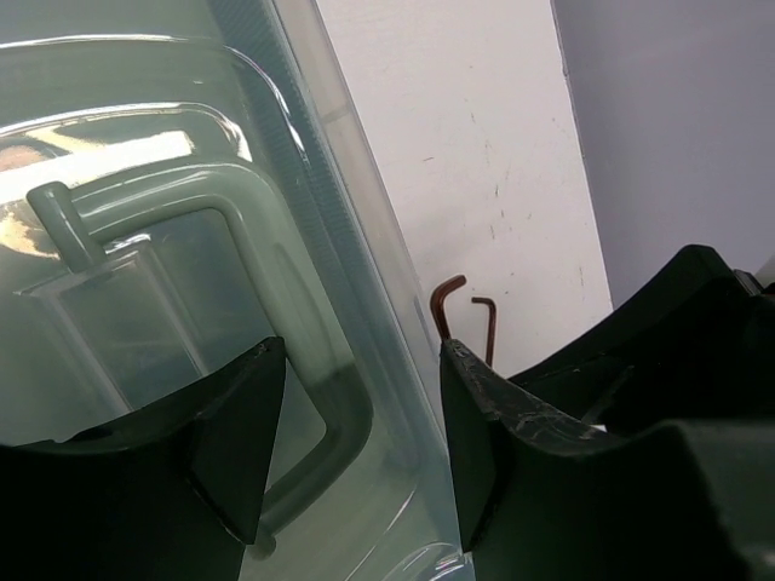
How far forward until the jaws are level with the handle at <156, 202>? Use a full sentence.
The remaining forward travel before the fingers are even with the handle at <156, 202> is 21 millimetres.
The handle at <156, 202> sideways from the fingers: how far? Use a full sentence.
Taken left-right from the claw, the handle at <156, 202> is located 56 millimetres left.
